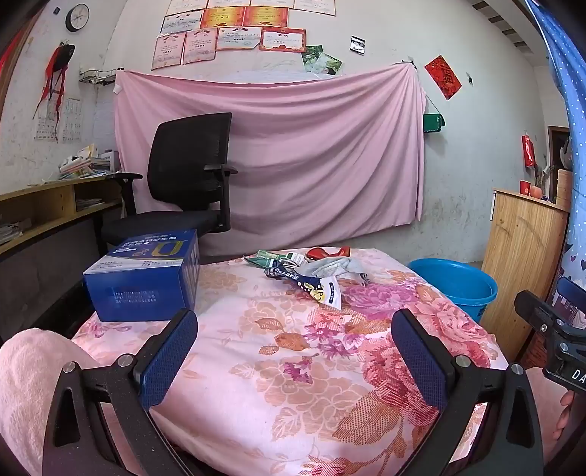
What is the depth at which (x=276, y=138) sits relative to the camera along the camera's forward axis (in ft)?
3.84

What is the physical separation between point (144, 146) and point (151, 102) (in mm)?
266

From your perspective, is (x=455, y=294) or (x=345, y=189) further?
(x=345, y=189)

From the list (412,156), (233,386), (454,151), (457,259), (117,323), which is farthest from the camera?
(457,259)

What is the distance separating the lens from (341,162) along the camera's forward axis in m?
1.26

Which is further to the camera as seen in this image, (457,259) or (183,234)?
(457,259)

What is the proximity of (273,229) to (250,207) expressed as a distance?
7.10 inches

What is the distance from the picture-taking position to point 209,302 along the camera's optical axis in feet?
0.99

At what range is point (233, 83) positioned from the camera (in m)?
1.01

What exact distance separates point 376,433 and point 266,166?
3.924ft

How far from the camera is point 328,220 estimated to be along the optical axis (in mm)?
1297

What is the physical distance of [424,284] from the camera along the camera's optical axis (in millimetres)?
366

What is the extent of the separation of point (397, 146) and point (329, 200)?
563mm

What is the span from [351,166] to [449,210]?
957mm

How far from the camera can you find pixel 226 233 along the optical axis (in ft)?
4.03

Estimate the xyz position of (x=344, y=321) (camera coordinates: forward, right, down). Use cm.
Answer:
(25.8, 6.2, 9.9)

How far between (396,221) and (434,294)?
3.795ft

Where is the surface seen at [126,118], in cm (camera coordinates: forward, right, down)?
(89.4, -90.0, -66.0)

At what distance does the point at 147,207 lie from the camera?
1.05 metres

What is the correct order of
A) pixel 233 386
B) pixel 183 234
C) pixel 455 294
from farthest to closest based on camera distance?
pixel 455 294 → pixel 183 234 → pixel 233 386

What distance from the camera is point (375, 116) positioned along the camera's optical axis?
1.21 meters

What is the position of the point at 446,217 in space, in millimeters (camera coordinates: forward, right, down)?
(1539, 1214, -174)
